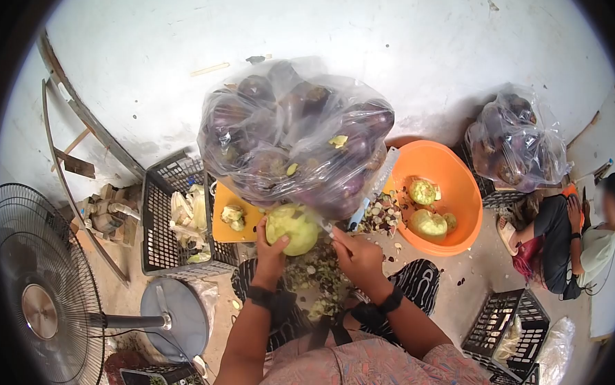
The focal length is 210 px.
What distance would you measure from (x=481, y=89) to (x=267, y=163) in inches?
38.89

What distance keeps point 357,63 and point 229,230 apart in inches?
26.24

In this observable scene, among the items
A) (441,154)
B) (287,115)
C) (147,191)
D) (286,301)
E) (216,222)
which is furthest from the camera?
(441,154)

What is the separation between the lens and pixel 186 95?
0.607m

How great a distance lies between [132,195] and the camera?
3.197 ft

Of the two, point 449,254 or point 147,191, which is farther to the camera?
point 147,191

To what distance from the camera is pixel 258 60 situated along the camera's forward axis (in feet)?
1.837

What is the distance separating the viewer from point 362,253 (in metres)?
0.332

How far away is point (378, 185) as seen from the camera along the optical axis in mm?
633

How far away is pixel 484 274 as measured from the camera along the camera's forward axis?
72.0 centimetres

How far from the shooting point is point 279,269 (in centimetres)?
41.0

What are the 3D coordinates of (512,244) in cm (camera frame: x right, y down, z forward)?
(112.8, 27.1, 72.0)

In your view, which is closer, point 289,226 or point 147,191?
point 289,226

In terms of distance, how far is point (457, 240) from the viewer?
2.392 ft

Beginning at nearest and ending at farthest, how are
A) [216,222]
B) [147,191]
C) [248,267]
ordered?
[248,267], [216,222], [147,191]

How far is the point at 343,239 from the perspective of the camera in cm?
36.7

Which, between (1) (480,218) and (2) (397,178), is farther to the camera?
(2) (397,178)

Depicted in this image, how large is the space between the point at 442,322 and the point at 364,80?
102.8cm

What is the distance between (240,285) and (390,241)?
0.667 meters

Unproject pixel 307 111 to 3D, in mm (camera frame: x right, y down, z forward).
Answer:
(-2, -224, 555)

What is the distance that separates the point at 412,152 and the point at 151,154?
1.275 metres

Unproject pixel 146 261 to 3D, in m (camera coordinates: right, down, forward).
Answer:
(-0.595, 0.241, 0.582)

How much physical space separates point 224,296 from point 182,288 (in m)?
0.196
